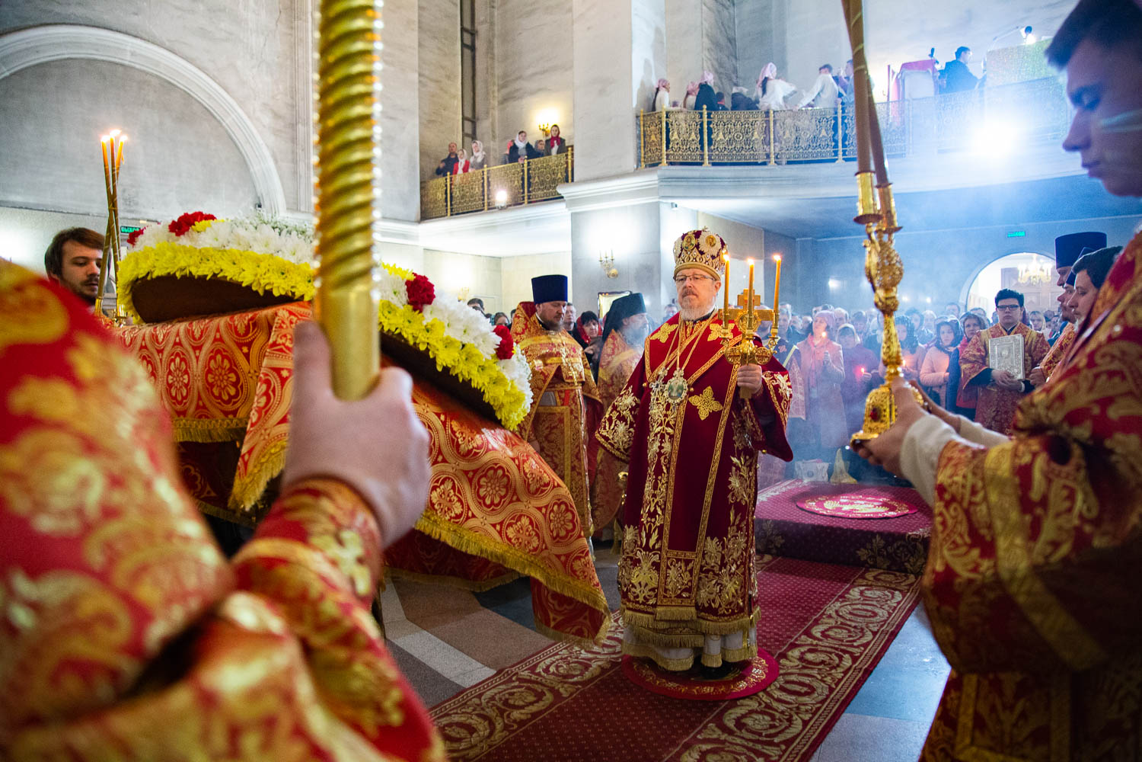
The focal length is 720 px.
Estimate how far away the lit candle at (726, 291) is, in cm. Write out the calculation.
Opposite edges: (726, 254), (724, 332)
Real size ≈ 32.2 cm
Size in the image = √((726 − 724)² + (332 − 254)²) = 78 px
Depth = focal length × real size / size in the image = 720 × 32.2 / 78 = 297.2 cm
